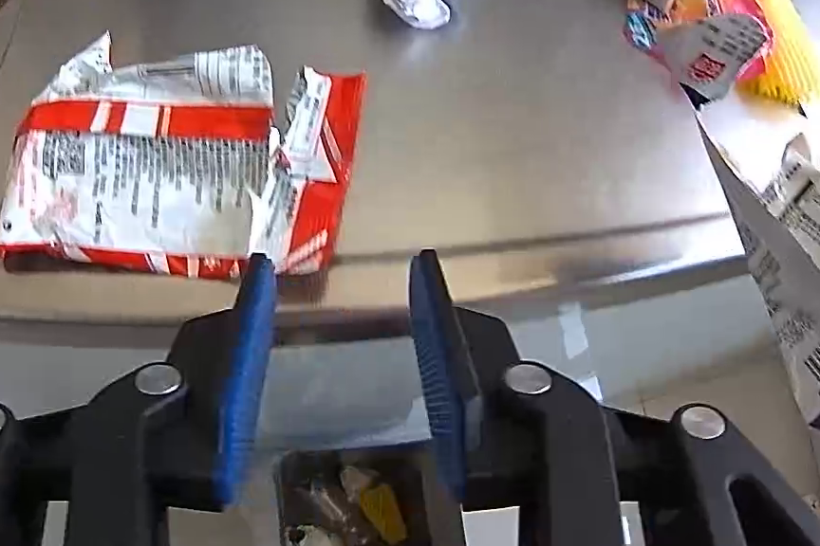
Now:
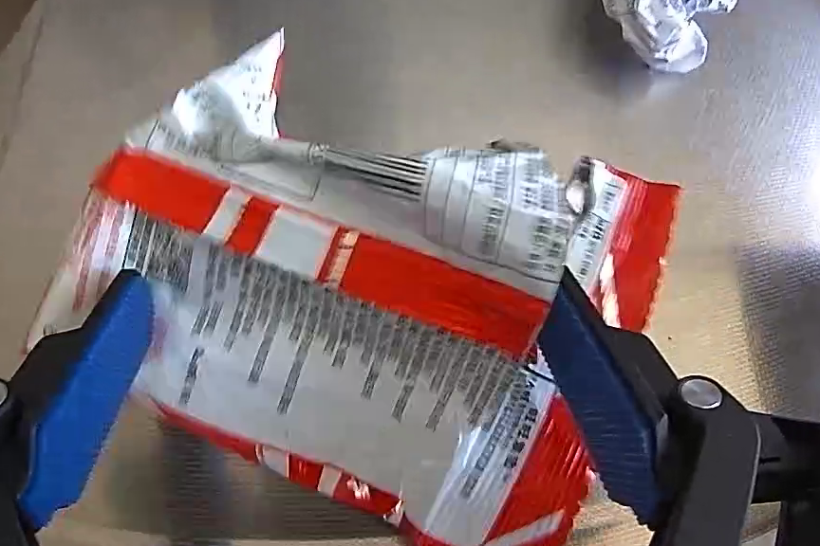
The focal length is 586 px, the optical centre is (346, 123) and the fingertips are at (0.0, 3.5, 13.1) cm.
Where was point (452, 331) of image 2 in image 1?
[231, 140]
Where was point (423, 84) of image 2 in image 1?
[274, 38]
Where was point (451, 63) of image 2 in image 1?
[294, 27]
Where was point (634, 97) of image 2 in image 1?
[401, 45]
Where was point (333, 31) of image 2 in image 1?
[216, 12]
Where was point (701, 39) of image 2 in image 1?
[443, 5]
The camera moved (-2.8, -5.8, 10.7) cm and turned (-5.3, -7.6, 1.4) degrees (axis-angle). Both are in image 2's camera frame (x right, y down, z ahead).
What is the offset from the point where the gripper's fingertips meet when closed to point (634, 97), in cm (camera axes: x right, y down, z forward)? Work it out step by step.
Same point in image 1: (401, 45)
Lens distortion: too large to triangulate
Depth ≈ 15.9 cm
Right of the camera ≈ 8.6 cm
Down from the camera ≈ -0.8 cm
From the fingertips = (right, down, depth) - fingertips = (8.6, -0.8, 15.9) - (0.0, 3.5, 13.1) = (8.6, -4.3, 2.8) cm
Would closing now pinch that exact spot? no
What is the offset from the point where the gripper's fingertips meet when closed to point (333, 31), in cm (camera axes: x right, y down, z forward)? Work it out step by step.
Same point in image 1: (216, 12)
Lens distortion: too large to triangulate
Depth ≈ 17.5 cm
Right of the camera = (x - centre x) × depth / focal length = (333 - 346) × 17.5 / 586 = -0.4 cm
Down from the camera = (y - centre y) × depth / focal length = (31 - 123) × 17.5 / 586 = -2.7 cm
From the fingertips = (right, down, depth) - fingertips = (-0.4, -2.7, 17.5) - (0.0, 3.5, 13.1) = (-0.4, -6.2, 4.4) cm
Would closing now pinch that exact spot? no
